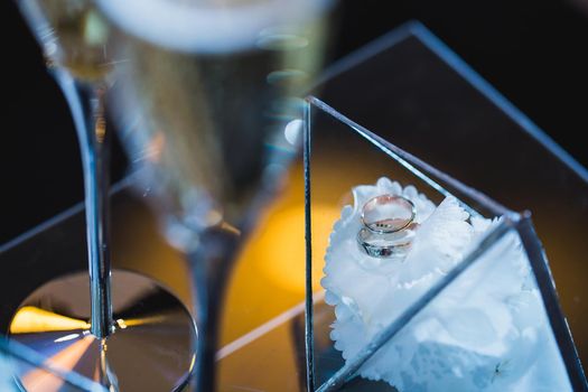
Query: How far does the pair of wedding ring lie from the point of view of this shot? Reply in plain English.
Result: Maybe 47.6 cm.
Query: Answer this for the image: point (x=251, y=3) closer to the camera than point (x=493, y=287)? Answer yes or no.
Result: No
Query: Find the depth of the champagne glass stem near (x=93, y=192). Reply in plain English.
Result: 48.4 cm or so.
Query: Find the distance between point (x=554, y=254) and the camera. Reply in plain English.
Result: It's 55.5 cm away.
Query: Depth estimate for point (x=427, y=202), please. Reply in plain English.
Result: Its depth is about 50.8 cm.
